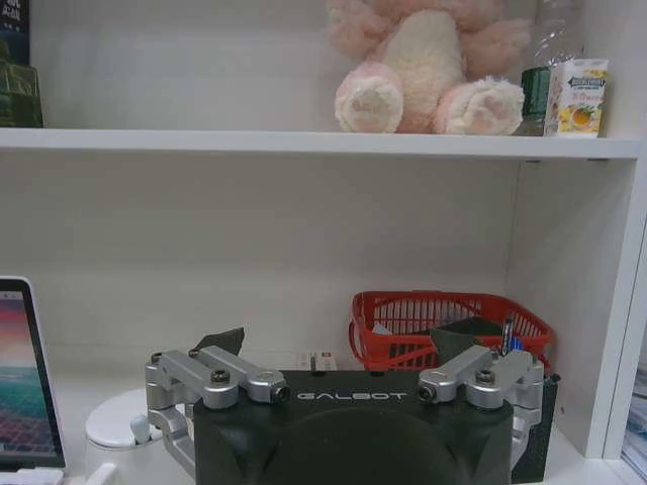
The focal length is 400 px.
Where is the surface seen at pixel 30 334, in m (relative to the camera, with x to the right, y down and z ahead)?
(-0.263, 0.081, 0.355)

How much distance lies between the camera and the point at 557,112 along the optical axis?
417mm

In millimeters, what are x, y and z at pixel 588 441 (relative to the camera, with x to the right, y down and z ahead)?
(302, 220, 439)

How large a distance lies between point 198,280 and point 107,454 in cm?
36.7

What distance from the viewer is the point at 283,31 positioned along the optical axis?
1.915 ft

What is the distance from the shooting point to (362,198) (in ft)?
2.07

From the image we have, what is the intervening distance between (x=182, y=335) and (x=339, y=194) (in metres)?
0.36

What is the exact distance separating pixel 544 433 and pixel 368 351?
20.6cm

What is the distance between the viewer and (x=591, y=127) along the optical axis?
409 mm

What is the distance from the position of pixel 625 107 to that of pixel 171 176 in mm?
596

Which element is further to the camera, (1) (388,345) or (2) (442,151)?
(1) (388,345)

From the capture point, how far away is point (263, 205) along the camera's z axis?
636mm

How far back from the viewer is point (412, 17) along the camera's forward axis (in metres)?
0.48

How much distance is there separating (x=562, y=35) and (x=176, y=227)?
1.941 ft

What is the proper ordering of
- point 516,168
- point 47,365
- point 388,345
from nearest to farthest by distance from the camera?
point 47,365 → point 388,345 → point 516,168

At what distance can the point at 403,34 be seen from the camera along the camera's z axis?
1.557 feet

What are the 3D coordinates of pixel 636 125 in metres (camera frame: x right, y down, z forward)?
(0.309, -0.117, 0.381)

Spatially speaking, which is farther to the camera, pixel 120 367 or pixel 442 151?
pixel 120 367

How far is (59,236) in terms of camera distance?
0.66 m

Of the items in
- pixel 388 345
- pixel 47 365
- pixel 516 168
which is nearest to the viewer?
pixel 47 365

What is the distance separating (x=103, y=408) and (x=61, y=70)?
527 millimetres

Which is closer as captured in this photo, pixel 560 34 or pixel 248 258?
pixel 560 34

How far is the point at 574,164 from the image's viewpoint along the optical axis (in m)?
0.48
